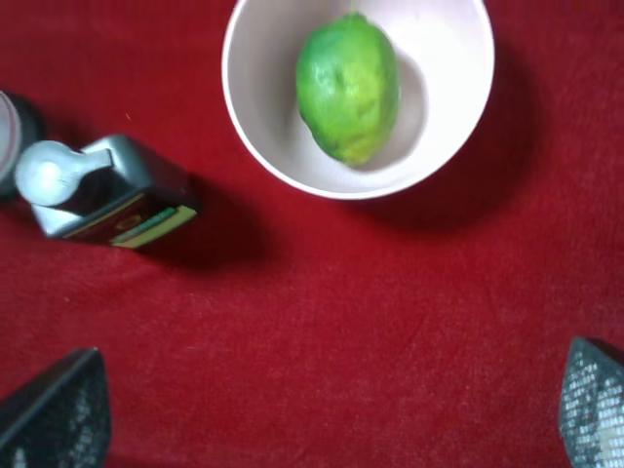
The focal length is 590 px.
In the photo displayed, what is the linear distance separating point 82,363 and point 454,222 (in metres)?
0.304

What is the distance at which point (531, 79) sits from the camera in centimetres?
38.7

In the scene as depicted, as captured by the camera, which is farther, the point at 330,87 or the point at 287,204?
the point at 287,204

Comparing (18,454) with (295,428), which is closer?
(18,454)

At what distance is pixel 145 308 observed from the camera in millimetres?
413

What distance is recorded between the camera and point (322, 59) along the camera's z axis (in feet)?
1.121

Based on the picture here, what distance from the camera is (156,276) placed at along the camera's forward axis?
41.3 cm

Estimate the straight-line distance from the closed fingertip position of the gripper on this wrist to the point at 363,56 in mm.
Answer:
255

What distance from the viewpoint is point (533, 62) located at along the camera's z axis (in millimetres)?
387

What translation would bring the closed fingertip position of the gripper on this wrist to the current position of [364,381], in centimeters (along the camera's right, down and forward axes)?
(3.0, 6.6, 26.9)

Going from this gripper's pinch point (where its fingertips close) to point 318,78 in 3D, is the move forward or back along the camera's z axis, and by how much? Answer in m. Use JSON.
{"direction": "forward", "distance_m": 0.222}

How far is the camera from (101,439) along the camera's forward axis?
0.408 ft

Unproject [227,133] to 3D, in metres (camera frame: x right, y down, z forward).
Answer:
(-0.060, -0.071, 0.413)

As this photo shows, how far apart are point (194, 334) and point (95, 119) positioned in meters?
0.169

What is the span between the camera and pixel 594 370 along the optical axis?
0.111 metres

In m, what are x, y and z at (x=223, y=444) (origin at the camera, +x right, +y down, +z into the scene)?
(-0.060, 0.139, 0.399)

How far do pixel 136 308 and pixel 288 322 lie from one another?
4.23 inches

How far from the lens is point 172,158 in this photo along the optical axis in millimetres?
418

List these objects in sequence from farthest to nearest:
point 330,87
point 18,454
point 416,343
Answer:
1. point 416,343
2. point 330,87
3. point 18,454

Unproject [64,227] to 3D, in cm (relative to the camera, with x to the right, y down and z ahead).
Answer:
(-13.2, -0.4, 31.7)

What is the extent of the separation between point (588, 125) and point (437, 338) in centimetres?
16.6

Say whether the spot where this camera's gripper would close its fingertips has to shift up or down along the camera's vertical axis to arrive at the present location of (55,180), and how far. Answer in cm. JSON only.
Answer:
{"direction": "up", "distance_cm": 5.5}

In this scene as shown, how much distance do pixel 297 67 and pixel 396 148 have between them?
8.2 centimetres

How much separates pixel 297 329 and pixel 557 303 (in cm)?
16.6

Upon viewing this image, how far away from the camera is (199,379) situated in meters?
0.404

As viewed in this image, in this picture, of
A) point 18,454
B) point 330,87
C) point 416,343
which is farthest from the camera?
point 416,343

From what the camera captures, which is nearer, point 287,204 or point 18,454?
point 18,454
